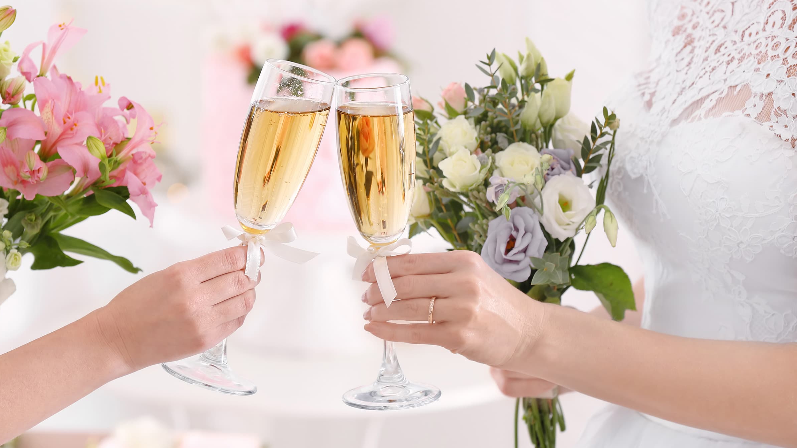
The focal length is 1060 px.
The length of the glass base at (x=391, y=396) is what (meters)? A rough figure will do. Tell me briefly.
It's 0.07m long.

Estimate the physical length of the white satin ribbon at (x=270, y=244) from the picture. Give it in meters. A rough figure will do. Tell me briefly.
I make the white satin ribbon at (x=270, y=244) about 0.06m.

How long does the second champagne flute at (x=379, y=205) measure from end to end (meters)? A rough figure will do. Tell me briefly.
0.22m.

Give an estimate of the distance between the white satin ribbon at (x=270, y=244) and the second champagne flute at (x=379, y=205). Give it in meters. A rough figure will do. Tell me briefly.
Best guess: 0.08m.

